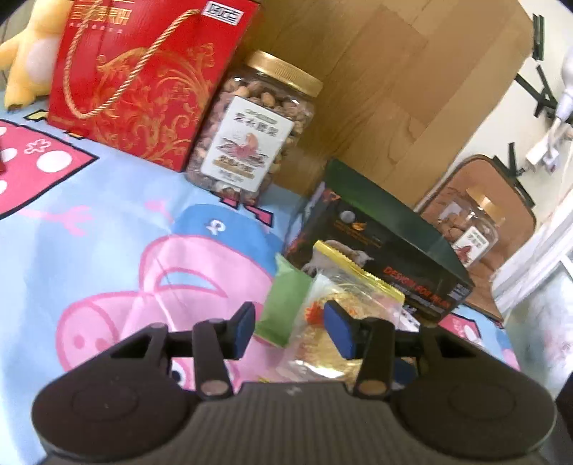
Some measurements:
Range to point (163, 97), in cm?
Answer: 20.8
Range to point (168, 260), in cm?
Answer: 18.1
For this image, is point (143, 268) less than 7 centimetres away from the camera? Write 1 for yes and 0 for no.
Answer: 0
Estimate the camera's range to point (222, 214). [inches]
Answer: 10.0
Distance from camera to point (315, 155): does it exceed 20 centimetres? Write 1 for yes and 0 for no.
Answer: 1
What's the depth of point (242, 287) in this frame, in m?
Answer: 0.202
